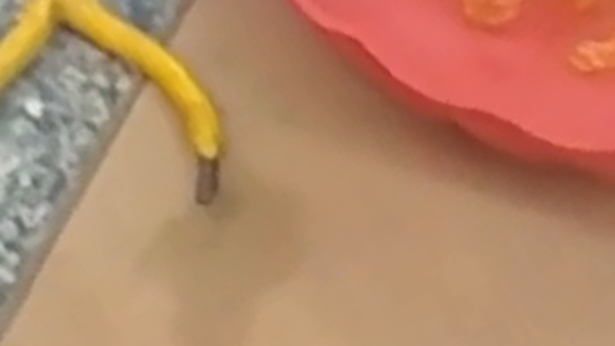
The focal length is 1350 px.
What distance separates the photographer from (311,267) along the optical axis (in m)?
0.326

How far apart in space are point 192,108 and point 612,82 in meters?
0.109

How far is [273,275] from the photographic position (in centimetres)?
32.4

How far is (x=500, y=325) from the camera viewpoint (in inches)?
12.59

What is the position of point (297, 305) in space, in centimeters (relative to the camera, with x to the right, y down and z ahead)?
(-0.2, 3.1, 32.0)

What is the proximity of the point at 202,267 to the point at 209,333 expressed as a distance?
18 millimetres

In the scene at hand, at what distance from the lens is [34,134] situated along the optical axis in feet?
1.166

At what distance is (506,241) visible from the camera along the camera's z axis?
1.084 feet

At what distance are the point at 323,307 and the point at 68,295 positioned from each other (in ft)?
0.199

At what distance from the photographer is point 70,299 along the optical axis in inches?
12.60

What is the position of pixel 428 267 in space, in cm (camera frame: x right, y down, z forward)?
(2.9, 2.3, 32.6)

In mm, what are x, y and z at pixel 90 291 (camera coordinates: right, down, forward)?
(-52, 28, 321)

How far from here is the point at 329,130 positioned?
1.142 feet

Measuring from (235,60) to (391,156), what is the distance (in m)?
0.050

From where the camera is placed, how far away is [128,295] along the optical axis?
321 mm

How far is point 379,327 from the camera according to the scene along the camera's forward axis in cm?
31.8
